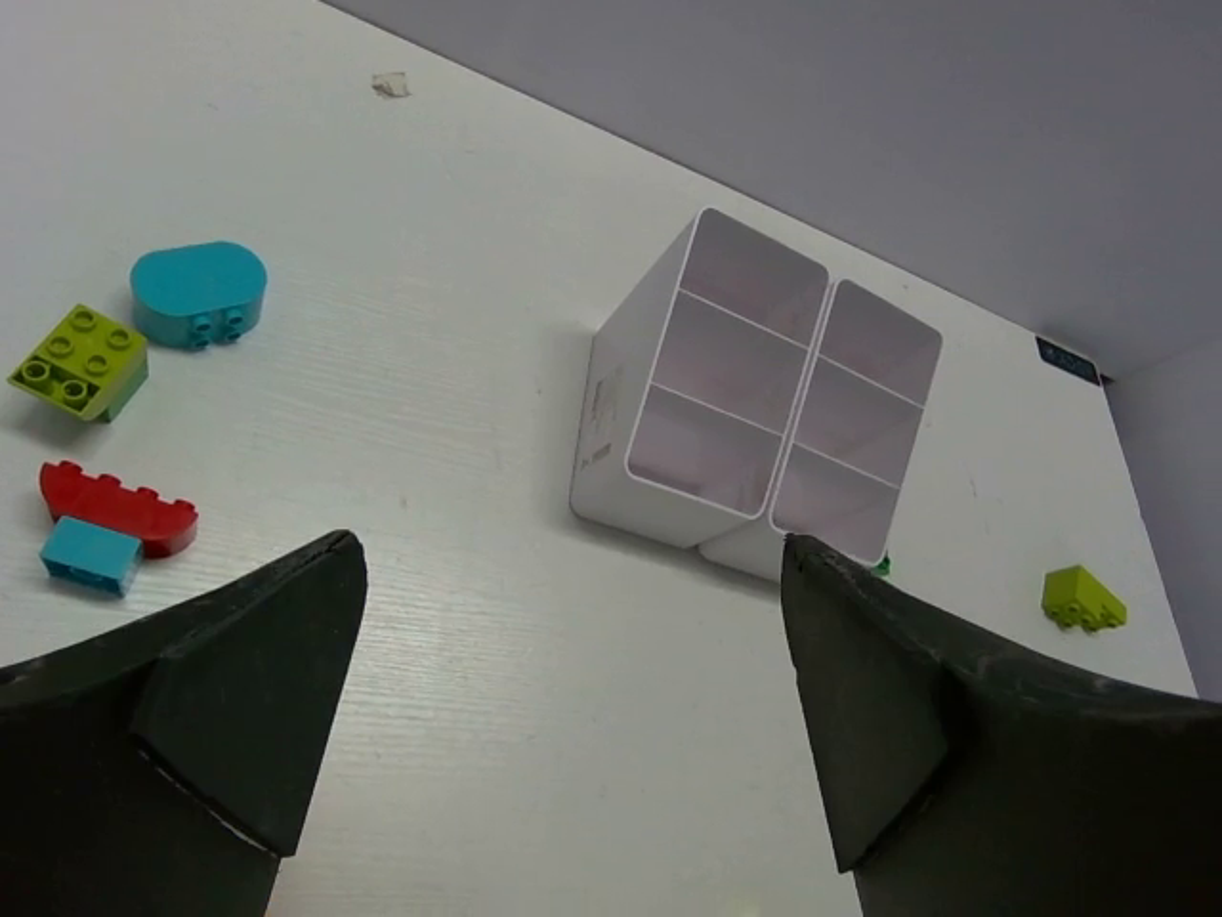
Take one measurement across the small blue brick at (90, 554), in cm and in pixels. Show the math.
True size ≈ 2.6 cm
Endpoints: (82, 583), (100, 526)
Size in pixels = √((100 - 82)² + (583 - 526)²) = 60 px
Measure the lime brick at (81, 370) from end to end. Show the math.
True size ≈ 4.8 cm
Endpoints: (61, 410), (108, 318)
Size in pixels = √((108 - 61)² + (410 - 318)²) = 103 px
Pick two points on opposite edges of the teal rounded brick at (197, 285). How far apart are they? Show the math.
True size ≈ 5.2 cm
Endpoints: (192, 244), (206, 347)
Size in pixels = √((206 - 192)² + (347 - 244)²) = 104 px
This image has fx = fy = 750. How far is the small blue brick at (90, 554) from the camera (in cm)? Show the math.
Distance = focal length · true size / size in pixels = 750 · 2.6 / 60 = 32.5 cm
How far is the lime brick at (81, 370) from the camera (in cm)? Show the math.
Distance = focal length · true size / size in pixels = 750 · 4.8 / 103 = 35.0 cm
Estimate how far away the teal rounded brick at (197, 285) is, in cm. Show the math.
Distance = focal length · true size / size in pixels = 750 · 5.2 / 104 = 37.5 cm
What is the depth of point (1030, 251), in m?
0.72
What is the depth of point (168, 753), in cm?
8.3
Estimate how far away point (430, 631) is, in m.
0.40
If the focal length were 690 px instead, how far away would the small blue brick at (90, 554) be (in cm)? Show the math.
Distance = focal length · true size / size in pixels = 690 · 2.6 / 60 = 29.9 cm
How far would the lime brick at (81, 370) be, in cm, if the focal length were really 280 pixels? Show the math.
Distance = focal length · true size / size in pixels = 280 · 4.8 / 103 = 13.0 cm
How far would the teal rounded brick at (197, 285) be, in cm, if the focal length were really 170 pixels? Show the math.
Distance = focal length · true size / size in pixels = 170 · 5.2 / 104 = 8.5 cm
